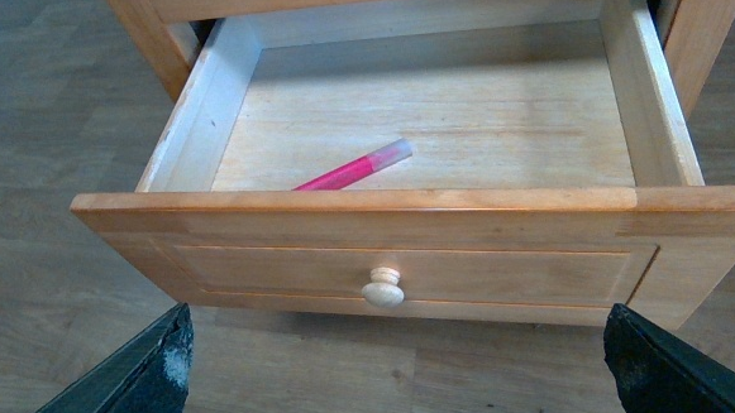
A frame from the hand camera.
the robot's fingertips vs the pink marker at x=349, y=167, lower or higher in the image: Lower
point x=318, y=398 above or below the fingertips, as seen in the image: Below
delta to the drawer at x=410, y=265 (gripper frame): 2.9 cm right, 11.1 cm down, 16.3 cm forward
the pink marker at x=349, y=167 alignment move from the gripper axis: 0.7 cm left, 11.0 cm down
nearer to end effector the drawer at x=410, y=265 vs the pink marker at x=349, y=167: The drawer
